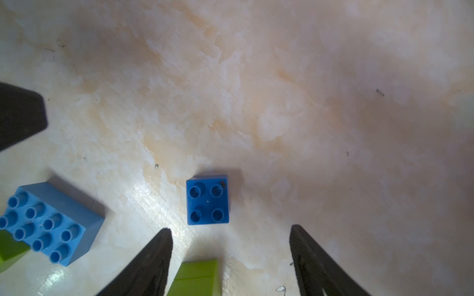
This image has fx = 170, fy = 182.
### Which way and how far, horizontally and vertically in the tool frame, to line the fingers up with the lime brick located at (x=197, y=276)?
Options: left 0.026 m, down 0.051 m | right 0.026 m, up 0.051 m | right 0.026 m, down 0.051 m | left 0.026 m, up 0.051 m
left 0.026 m, down 0.051 m

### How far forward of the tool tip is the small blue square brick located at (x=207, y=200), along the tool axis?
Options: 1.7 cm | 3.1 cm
3.1 cm

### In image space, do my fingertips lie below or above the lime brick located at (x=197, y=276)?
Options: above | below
above

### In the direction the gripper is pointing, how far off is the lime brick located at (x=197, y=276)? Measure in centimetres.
0.6 cm.

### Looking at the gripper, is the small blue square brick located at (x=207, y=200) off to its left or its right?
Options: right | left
left

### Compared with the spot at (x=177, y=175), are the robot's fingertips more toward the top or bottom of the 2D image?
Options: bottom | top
bottom

